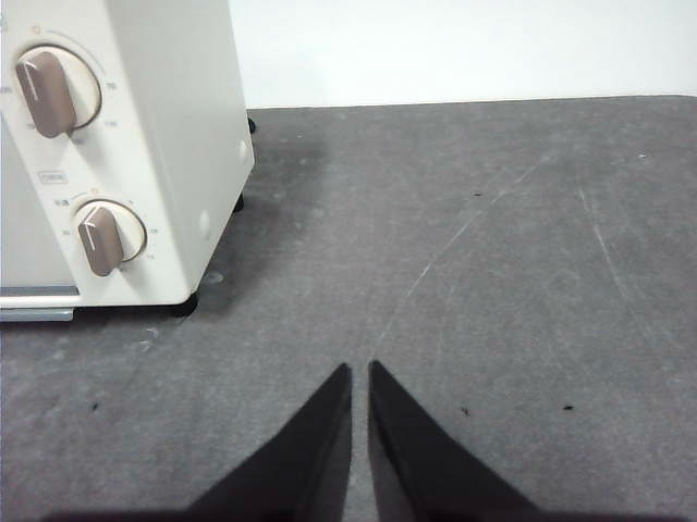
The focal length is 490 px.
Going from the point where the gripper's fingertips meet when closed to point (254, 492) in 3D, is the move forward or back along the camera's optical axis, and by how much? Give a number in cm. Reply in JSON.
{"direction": "back", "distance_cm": 5.4}

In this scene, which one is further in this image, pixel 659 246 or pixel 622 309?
pixel 659 246

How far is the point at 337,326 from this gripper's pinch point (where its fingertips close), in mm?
188

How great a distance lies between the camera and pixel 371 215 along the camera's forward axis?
1.404 ft

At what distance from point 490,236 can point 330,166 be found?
0.657 ft

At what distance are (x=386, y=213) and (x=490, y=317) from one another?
0.153m

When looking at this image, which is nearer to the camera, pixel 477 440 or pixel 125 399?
pixel 477 440

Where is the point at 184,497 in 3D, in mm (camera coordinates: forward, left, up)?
(220, 77, -106)

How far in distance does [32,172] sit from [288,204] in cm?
22.8

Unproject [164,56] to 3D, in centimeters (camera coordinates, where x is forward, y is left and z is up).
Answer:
(25.7, 10.0, 10.6)

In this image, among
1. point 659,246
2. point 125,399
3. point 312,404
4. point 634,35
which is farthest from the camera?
point 634,35

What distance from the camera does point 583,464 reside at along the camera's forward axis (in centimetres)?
22.8

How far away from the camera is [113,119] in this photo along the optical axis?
0.227 metres

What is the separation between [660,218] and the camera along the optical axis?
0.410m

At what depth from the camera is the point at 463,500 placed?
67mm

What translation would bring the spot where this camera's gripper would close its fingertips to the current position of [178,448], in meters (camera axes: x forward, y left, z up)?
(0.117, 0.088, -0.063)

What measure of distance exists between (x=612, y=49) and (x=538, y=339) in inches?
20.19

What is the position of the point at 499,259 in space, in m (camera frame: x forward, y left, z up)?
(0.367, -0.106, 0.000)

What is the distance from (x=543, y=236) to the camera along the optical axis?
0.392 metres

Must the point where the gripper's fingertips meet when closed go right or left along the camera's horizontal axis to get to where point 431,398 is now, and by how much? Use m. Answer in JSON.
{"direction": "right", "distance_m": 0.039}

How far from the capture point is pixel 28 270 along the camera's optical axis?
0.280 meters

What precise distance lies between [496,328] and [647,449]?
10.0 cm

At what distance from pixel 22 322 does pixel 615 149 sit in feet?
1.848

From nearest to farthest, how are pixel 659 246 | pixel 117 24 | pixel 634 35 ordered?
pixel 117 24, pixel 659 246, pixel 634 35

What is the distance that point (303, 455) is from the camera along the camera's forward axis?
79mm

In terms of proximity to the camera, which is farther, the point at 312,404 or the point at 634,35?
the point at 634,35

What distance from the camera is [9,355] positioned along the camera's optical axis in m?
0.296
